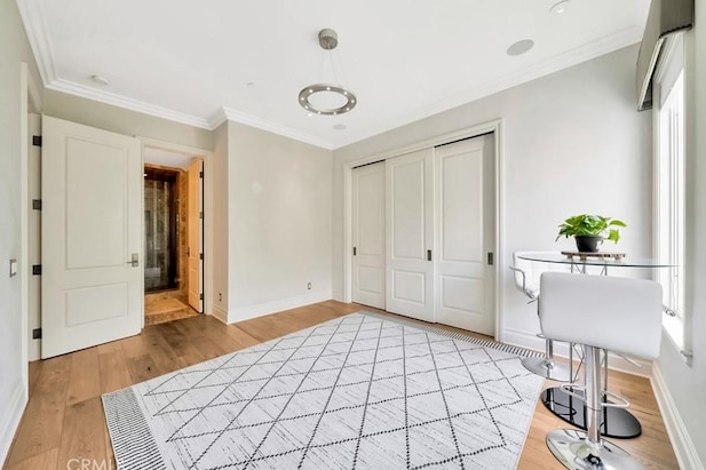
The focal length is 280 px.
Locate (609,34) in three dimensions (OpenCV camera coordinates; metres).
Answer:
(2.19, -1.71, 2.35)

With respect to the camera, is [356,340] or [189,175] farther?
[189,175]

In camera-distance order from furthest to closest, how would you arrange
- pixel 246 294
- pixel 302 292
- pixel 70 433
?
1. pixel 302 292
2. pixel 246 294
3. pixel 70 433

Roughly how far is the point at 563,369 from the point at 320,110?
10.3 ft

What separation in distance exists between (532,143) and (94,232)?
482 centimetres

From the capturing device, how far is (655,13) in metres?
1.62

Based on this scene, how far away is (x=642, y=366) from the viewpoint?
2.31 metres

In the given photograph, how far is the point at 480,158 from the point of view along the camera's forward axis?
3.31 m

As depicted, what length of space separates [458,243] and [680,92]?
2.15 m

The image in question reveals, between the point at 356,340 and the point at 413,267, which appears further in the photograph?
the point at 413,267

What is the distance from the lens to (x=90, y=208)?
302 centimetres

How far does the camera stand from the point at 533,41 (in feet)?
7.97

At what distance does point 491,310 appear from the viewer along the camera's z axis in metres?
3.23

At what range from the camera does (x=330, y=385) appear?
2206 millimetres

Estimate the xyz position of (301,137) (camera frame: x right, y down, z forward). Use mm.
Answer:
(-867, -1629, 4599)

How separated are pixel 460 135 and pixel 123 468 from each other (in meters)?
3.98

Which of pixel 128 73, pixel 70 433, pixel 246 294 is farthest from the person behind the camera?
pixel 246 294

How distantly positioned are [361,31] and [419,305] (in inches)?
129

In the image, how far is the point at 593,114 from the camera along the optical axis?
2.52m

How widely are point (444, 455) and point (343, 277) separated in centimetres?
348

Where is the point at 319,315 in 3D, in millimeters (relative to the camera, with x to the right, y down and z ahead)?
(-499, 1198, 4126)

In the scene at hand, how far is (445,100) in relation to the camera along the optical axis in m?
3.45

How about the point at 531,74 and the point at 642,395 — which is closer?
the point at 642,395
